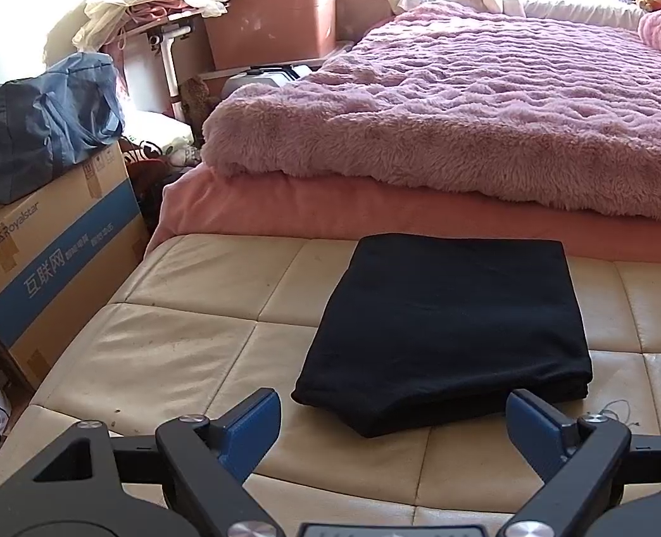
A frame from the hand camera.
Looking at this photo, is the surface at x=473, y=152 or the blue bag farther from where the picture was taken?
blue bag
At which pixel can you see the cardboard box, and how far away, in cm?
x=42, y=273, 107.8 centimeters
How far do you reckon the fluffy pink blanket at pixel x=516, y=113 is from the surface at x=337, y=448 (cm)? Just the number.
50.4
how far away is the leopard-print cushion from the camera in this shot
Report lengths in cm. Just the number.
can't see any leopard-print cushion
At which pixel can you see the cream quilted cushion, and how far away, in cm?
x=187, y=341, 48.3 centimeters
